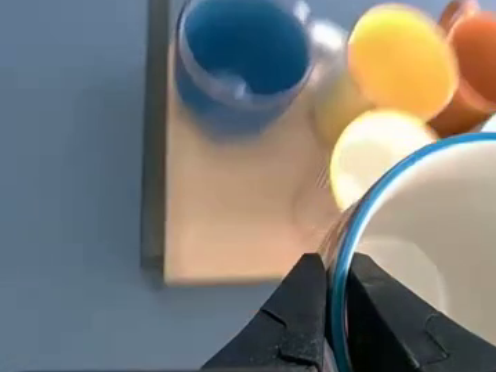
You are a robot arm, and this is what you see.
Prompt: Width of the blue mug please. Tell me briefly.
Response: 3.6 inches

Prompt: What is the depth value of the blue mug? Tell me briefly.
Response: It's roughly 12.8 inches from the lens.

